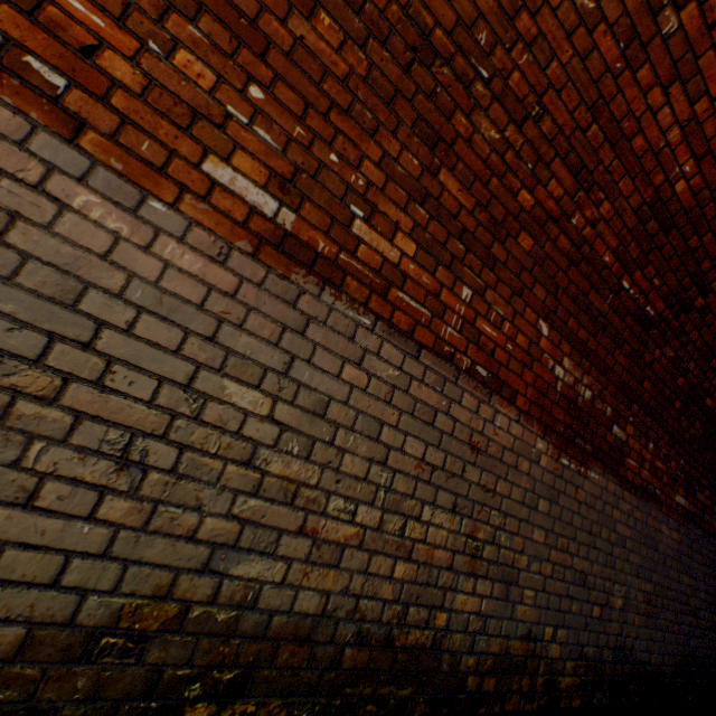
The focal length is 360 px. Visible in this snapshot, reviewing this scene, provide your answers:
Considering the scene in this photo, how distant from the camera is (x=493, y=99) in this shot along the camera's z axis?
195 centimetres

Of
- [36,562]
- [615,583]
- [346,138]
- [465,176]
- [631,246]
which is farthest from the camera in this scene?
[615,583]

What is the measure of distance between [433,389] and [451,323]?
1.29ft

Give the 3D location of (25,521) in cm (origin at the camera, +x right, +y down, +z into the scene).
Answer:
(-93, 46, 100)

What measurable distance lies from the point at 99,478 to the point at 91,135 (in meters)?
1.08

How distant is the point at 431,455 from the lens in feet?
6.13

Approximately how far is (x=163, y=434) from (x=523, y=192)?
2.32m

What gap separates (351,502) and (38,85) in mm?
1806

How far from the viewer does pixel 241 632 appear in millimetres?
1285

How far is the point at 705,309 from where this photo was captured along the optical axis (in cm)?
325

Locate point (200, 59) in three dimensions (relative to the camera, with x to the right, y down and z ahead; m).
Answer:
(-0.58, -1.10, 1.32)

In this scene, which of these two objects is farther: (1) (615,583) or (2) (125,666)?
(1) (615,583)

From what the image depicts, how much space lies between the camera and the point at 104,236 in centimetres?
115

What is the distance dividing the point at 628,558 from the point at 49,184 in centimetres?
439

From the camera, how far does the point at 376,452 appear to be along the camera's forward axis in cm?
168

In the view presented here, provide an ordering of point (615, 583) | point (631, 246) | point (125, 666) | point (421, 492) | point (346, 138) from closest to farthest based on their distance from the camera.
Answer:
point (125, 666) → point (346, 138) → point (421, 492) → point (631, 246) → point (615, 583)

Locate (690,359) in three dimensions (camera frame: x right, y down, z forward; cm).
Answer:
(326, 2, 351)

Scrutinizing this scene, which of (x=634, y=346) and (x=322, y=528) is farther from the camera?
(x=634, y=346)

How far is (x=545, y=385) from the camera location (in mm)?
2488

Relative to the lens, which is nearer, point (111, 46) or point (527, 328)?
point (111, 46)

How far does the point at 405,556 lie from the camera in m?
1.73

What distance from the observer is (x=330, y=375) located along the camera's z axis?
1.57m

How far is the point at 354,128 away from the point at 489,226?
3.20ft
